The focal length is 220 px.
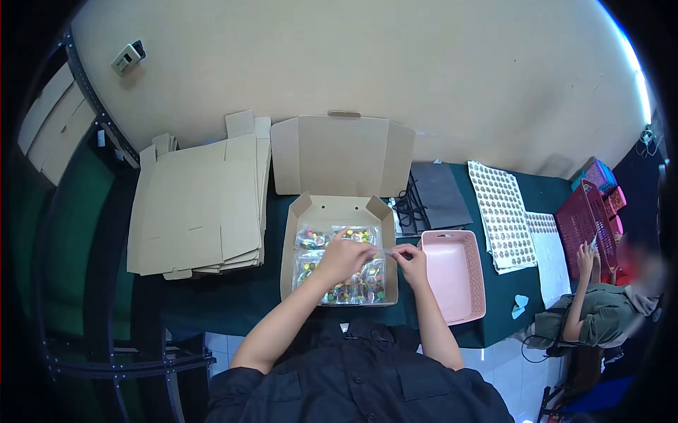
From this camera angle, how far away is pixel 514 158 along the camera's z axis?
90.1 cm

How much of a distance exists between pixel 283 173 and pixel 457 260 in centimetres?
70.1

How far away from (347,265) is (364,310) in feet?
0.921

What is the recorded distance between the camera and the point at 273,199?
0.731 m

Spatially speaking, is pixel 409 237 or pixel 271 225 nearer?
pixel 271 225

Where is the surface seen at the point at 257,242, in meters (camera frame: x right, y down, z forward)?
(-0.197, 0.063, 0.469)

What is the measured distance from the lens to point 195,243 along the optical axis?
1.431 ft

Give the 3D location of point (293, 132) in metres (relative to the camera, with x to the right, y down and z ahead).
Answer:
(-0.163, -0.271, 0.667)

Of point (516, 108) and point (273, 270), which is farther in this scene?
point (516, 108)

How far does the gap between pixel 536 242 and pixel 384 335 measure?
3.034 ft

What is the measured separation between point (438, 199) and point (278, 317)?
0.694 meters

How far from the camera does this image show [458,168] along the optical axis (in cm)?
89.4

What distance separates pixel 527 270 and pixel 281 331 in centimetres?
99.9

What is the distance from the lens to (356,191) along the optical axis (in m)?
0.817

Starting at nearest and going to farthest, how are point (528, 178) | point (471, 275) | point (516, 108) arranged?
1. point (471, 275)
2. point (516, 108)
3. point (528, 178)

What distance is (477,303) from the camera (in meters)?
0.607

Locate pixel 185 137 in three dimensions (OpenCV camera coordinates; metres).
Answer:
(-0.582, -0.289, 0.608)

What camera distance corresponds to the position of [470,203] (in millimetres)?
801

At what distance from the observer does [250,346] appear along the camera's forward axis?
31.3cm

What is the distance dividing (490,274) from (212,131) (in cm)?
113.7

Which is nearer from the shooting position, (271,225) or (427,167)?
(271,225)

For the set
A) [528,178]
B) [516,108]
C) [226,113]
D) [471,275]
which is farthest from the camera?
[528,178]

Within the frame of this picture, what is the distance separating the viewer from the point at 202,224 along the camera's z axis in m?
0.458
